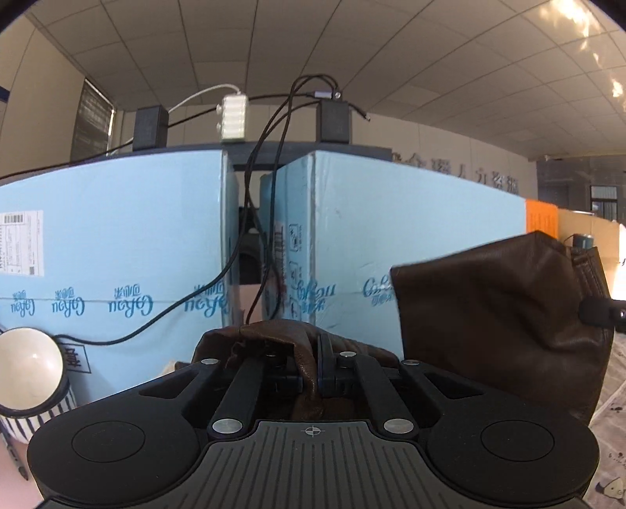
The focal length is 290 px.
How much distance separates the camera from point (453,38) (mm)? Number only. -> 1700
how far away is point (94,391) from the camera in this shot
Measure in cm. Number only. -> 25.1
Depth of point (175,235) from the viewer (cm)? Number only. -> 24.1
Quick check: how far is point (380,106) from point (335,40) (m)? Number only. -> 1.677
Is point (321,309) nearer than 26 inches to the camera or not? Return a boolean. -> True
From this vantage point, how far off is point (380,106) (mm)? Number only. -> 3514
